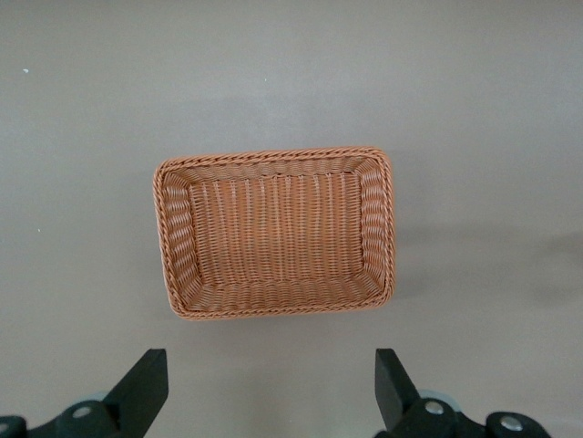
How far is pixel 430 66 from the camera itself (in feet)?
1.778

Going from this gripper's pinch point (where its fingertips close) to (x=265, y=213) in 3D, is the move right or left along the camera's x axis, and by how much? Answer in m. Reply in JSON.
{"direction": "left", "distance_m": 0.036}

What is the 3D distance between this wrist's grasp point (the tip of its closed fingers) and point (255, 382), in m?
0.499

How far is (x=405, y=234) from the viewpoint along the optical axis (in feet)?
1.903

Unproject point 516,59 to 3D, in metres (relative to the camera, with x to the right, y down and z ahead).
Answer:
(0.346, -0.253, 0.543)

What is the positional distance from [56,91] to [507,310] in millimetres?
814

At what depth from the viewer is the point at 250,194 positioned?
0.564 metres

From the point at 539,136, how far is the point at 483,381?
0.428 m

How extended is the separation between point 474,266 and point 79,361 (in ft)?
2.263

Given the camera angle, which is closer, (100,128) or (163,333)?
(100,128)

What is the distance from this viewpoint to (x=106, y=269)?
1.895 ft

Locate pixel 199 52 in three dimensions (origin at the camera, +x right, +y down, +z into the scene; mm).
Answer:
(-144, -258, 531)

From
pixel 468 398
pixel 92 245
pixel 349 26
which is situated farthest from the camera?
pixel 468 398

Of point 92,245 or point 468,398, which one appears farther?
point 468,398

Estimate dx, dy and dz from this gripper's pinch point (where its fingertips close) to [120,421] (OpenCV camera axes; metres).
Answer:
(-0.045, 0.001, -0.052)

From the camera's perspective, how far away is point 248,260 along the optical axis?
22.88 inches

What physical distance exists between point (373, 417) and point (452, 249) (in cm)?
32.8

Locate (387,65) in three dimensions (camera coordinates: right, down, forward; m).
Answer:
(0.143, -0.242, 0.540)

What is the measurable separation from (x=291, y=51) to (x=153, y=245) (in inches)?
14.75

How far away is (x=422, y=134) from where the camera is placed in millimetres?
557

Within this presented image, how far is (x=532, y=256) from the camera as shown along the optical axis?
59.0 centimetres

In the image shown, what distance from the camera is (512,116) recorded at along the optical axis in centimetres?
55.6

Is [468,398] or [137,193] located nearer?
[137,193]

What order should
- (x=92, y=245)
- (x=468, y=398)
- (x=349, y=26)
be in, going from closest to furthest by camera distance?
(x=349, y=26) → (x=92, y=245) → (x=468, y=398)

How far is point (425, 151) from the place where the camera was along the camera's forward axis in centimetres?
56.1

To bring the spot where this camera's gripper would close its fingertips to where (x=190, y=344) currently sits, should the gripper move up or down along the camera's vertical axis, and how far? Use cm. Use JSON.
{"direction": "down", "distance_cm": 14.4}

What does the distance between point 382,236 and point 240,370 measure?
0.334 metres
